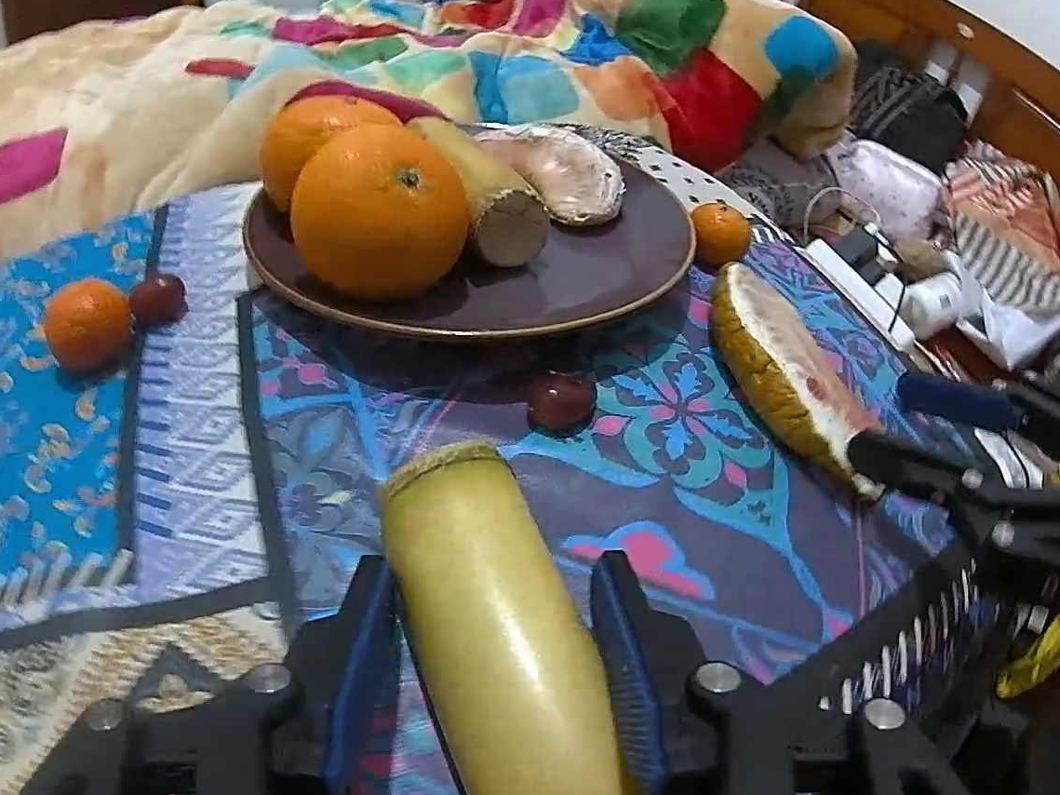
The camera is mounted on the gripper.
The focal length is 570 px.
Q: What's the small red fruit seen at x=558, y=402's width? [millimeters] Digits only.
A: 22
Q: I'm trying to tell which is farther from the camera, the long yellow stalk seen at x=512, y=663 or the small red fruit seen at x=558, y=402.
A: small red fruit
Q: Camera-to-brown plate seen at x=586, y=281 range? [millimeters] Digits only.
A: 219
